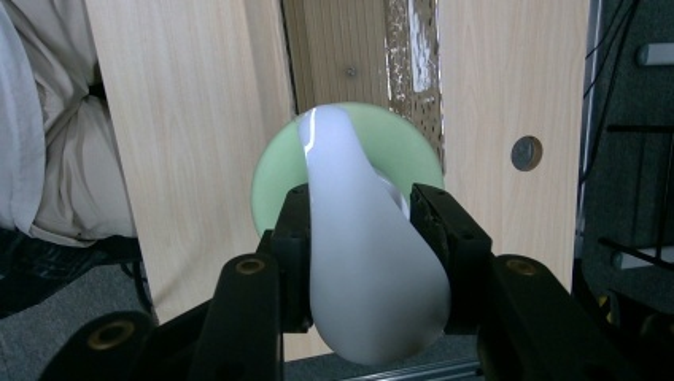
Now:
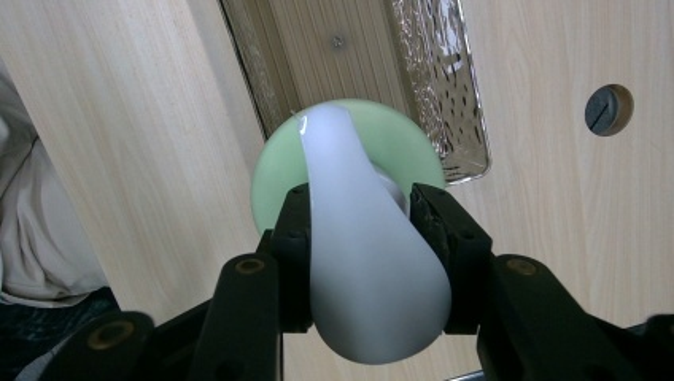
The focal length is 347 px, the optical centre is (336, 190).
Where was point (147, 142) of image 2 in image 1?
[193, 118]
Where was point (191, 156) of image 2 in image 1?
[226, 135]
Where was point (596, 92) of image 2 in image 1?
[520, 140]
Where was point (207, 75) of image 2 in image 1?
[251, 77]
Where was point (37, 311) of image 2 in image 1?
[53, 248]
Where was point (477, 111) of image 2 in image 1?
[441, 137]
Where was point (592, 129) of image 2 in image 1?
[514, 165]
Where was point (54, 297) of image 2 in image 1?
[75, 236]
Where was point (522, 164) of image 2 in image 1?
[465, 181]
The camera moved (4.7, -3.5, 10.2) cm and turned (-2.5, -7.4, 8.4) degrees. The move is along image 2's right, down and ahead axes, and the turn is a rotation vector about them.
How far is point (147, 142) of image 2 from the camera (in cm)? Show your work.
Same point in image 1: (193, 118)
Lens distortion: small
Without the rotation = (193, 118) rotated by (2.5, 7.4, -8.4) degrees = (232, 123)
Disparity in x = 232 − 147 = 85 px
Pixels from centre = 232 − 336 = -104 px
Depth = (focal length × move right − pixels from centre × move ahead) / disparity = (347 × 4.7 − (-104) × 10.2) / 85 = (1630.9 − (-1060.8)) / 85 = 2691.7 / 85 = 31.7 cm
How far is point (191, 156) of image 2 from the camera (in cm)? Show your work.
Same point in image 1: (226, 135)
Lens distortion: small
Without the rotation = (226, 135) rotated by (2.5, 7.4, -8.4) degrees = (265, 135)
Disparity in x = 265 − 191 = 74 px
Pixels from centre = 265 − 336 = -71 px
Depth = (focal length × move right − pixels from centre × move ahead) / disparity = (347 × 4.7 − (-71) × 10.2) / 74 = (1630.9 − (-724.2)) / 74 = 2355.1 / 74 = 31.8 cm
